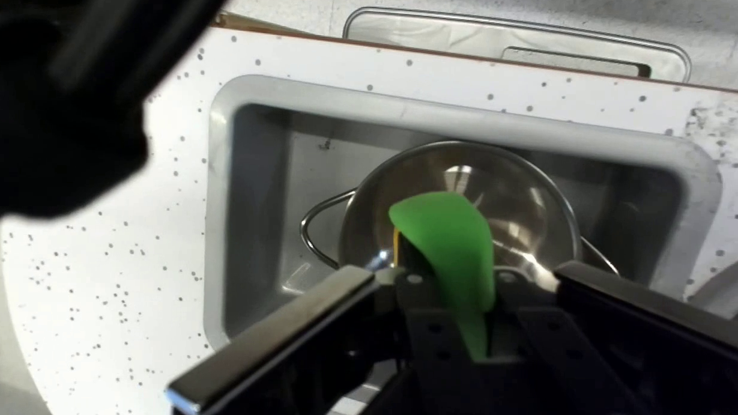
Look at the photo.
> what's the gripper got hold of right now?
it looks like it's holding something bright green.
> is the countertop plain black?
no, it's white with dark speckles
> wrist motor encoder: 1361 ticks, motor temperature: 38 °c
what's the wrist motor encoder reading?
the wrist motor encoder reads 1361 ticks.
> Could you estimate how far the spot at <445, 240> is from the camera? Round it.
13 centimetres.
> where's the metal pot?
in the grey sink
